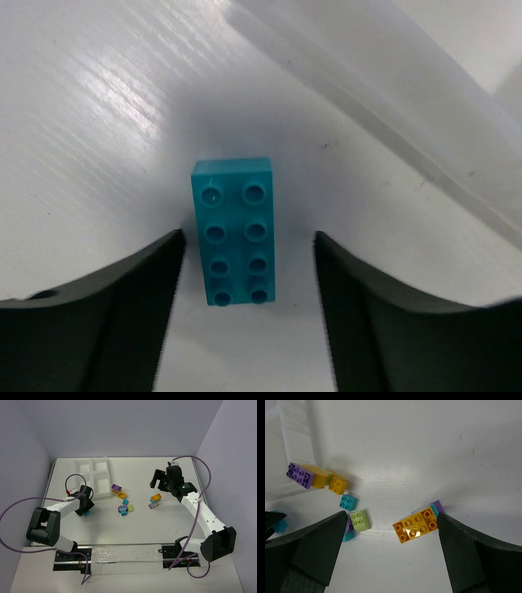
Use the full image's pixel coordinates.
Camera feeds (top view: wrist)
Depth reading at the single teal lego at x=235, y=233?

Around 12.9 cm.

The single teal lego at x=235, y=233: how long?

Around 6.3 cm.

Width across the single teal lego at x=235, y=233, please.

Around 3.0 cm.

